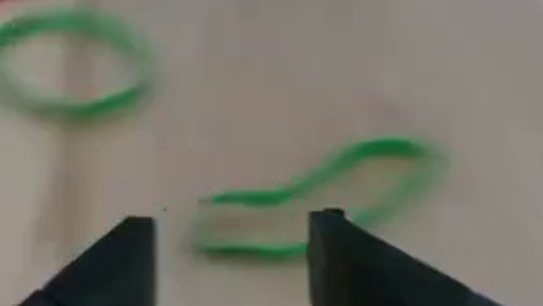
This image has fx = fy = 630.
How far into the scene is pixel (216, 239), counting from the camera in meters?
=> 0.173 m
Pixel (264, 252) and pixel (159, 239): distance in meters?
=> 0.029 m
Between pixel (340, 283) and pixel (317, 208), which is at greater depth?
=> pixel (317, 208)
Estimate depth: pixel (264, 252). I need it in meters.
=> 0.172 m
